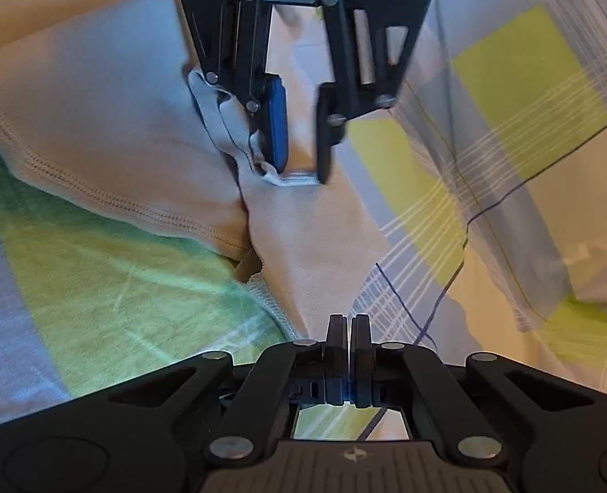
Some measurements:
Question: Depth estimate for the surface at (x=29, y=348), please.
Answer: 116 millimeters.

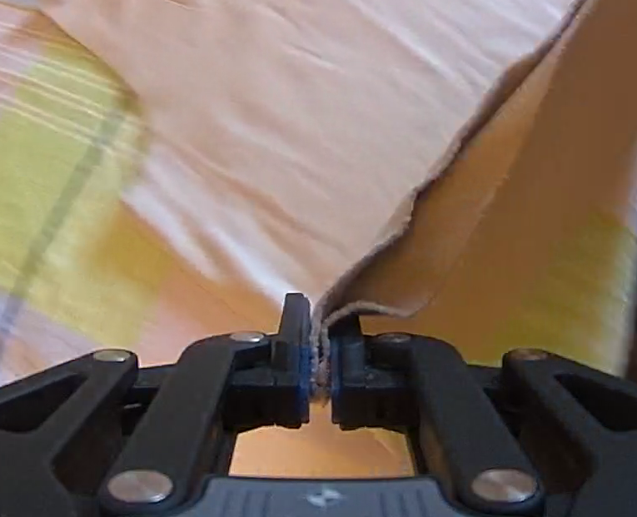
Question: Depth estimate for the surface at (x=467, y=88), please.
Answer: 340 millimeters.

